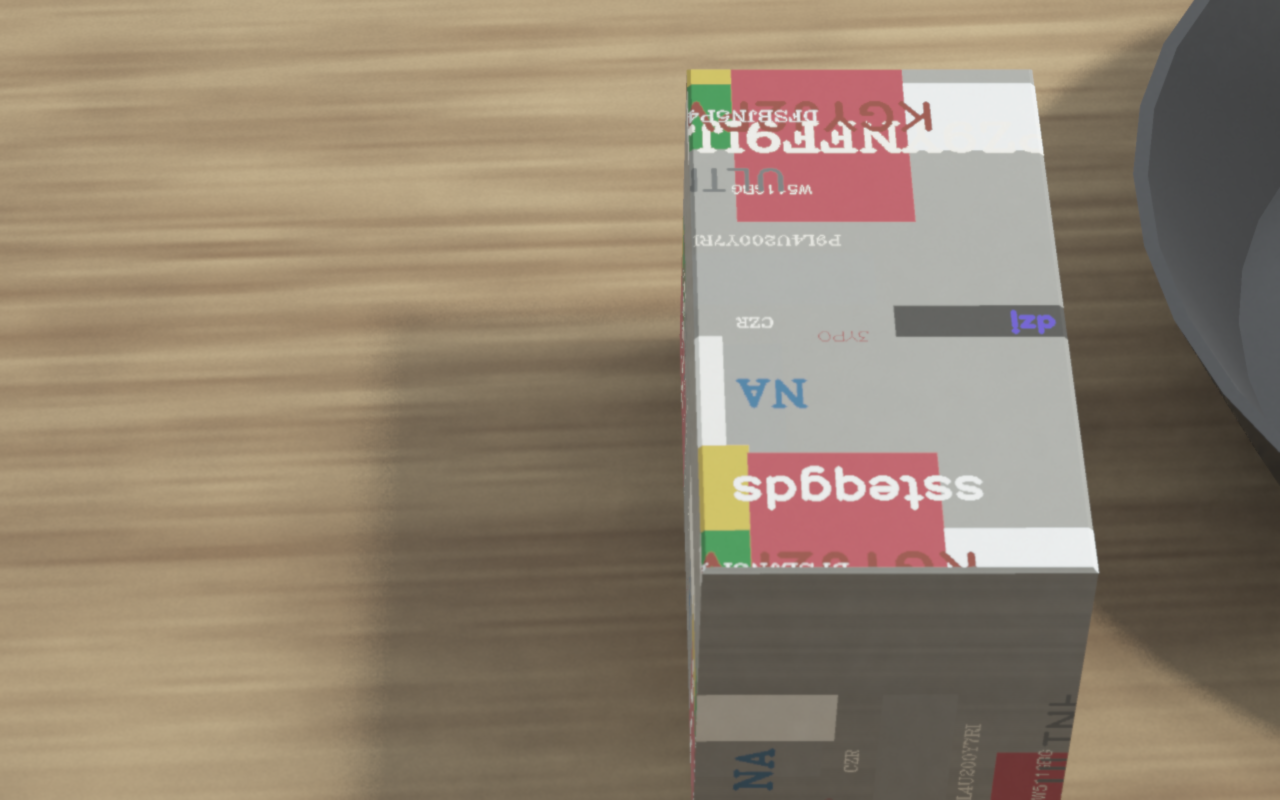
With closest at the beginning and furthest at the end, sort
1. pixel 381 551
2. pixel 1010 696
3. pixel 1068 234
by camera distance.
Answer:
pixel 1010 696
pixel 381 551
pixel 1068 234

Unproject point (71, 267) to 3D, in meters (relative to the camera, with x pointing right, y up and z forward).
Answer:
(-0.123, 0.029, 0.747)

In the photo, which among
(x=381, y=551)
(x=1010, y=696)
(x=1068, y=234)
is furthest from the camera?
(x=1068, y=234)

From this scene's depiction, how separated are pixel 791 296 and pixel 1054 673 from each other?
8.5 cm

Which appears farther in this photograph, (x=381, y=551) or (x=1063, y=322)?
(x=381, y=551)

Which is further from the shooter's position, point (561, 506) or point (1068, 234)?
point (1068, 234)

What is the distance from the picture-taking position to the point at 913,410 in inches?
24.23

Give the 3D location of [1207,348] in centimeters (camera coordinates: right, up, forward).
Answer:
(11.0, 1.0, 67.1)

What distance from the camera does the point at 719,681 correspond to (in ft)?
2.008

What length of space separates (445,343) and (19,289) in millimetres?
93

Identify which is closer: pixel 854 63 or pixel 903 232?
pixel 903 232

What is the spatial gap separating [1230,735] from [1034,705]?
6.3cm

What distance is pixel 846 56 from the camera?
0.796m

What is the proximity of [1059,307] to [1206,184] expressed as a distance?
11.4cm

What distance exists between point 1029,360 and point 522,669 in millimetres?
121

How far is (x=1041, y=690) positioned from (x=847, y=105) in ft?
0.414

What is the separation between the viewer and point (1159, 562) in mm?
693

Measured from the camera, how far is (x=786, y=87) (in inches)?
26.52

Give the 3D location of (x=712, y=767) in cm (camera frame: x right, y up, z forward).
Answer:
(1.3, -6.7, 63.0)

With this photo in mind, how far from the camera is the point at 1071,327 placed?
737mm

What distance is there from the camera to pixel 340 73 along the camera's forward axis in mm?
790

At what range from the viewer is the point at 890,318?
63.1 centimetres

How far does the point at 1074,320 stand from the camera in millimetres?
739
